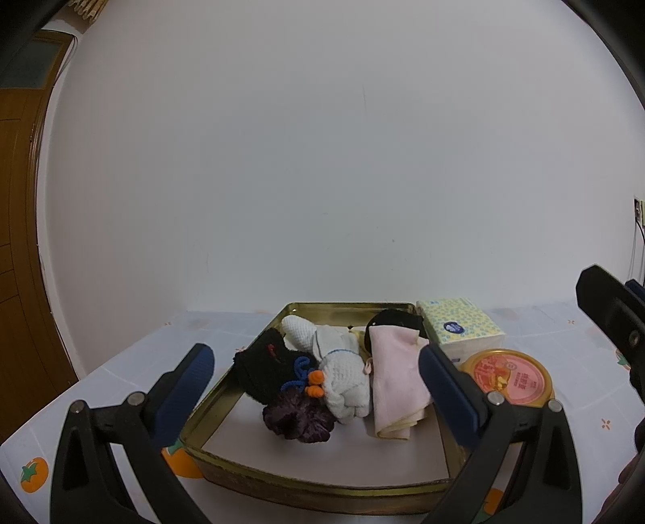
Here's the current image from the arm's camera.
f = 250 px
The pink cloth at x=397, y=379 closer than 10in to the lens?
yes
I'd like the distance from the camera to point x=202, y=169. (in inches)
approximately 17.1in
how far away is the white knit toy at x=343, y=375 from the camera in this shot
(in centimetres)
approximately 20.5cm
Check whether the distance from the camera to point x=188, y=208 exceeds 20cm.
yes
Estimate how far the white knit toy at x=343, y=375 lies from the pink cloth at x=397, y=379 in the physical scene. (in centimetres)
approximately 4.9cm
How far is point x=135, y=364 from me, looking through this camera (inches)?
approximately 12.0in
